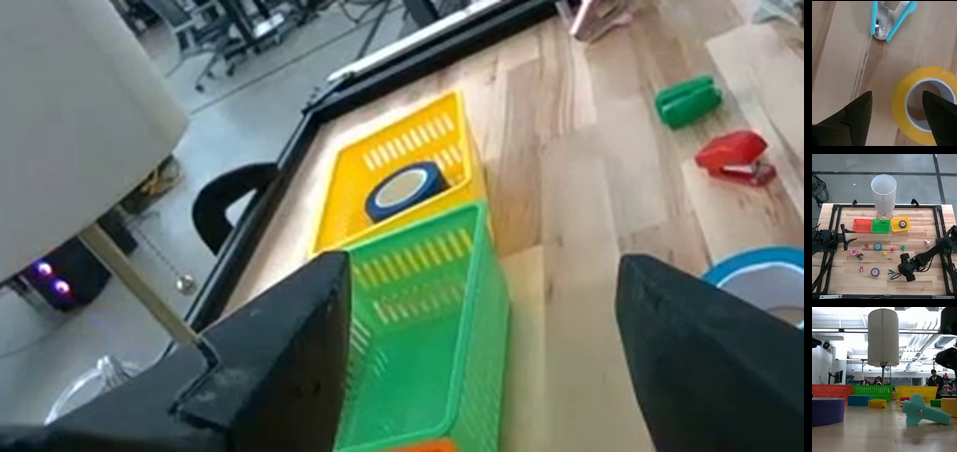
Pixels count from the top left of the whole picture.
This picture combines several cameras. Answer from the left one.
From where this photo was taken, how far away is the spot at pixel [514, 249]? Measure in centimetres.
43.5cm
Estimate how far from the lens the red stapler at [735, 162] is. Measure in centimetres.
36.0cm
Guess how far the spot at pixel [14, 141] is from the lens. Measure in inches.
11.4in
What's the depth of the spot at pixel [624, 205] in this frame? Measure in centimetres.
41.0cm
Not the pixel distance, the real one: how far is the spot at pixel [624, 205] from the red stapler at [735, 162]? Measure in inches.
2.7in
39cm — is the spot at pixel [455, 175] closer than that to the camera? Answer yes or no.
no
